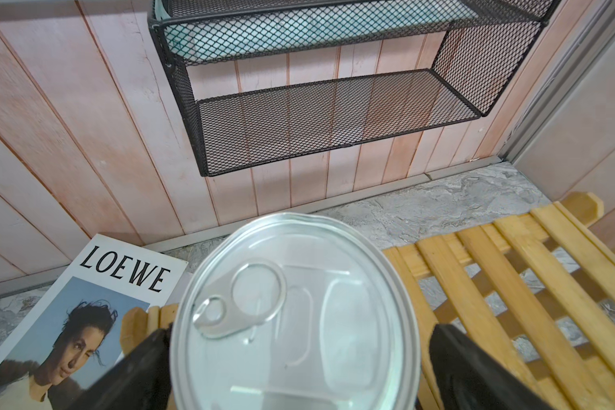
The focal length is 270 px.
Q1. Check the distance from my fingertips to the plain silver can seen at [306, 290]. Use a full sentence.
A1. From the end effector fingertips to the plain silver can seen at [306, 290] it is 0.7 in.

